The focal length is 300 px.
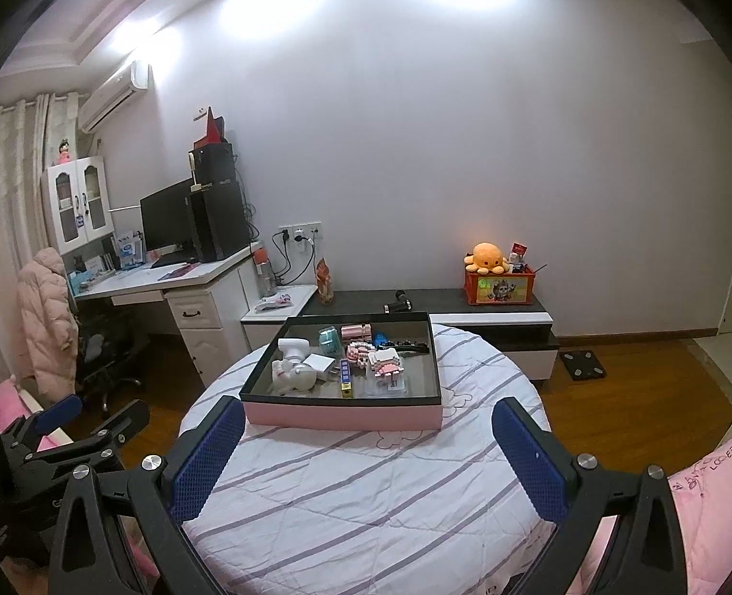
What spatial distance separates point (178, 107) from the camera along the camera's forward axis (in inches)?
51.13

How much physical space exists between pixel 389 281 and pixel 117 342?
1.765 meters

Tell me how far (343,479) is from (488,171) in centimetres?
142.4

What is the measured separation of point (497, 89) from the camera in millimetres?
1081

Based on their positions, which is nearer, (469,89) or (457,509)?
(457,509)

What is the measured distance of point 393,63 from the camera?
110.9 cm

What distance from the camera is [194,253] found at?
4.847ft

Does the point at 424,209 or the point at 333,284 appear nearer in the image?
the point at 424,209

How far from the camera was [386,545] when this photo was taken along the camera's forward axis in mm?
214

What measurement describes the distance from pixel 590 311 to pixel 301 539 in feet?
6.216

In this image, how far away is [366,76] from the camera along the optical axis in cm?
115.8

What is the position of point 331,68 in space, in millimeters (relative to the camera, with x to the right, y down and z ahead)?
(-172, -1156, 1158)

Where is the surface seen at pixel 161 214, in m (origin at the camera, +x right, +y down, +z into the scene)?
(-1.238, -0.522, 1.435)

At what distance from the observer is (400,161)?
1.323 m

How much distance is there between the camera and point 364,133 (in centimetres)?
128.7

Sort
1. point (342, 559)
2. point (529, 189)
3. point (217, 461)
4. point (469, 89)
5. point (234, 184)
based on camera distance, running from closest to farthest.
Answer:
1. point (217, 461)
2. point (342, 559)
3. point (469, 89)
4. point (529, 189)
5. point (234, 184)

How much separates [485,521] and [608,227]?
173.0 centimetres

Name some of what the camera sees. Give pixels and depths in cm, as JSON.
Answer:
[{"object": "striped white cloth", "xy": [353, 496], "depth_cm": 27.7}, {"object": "low dark cabinet", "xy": [435, 299], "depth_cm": 142.4}, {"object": "plush octopus", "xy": [487, 258], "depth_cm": 124.3}]
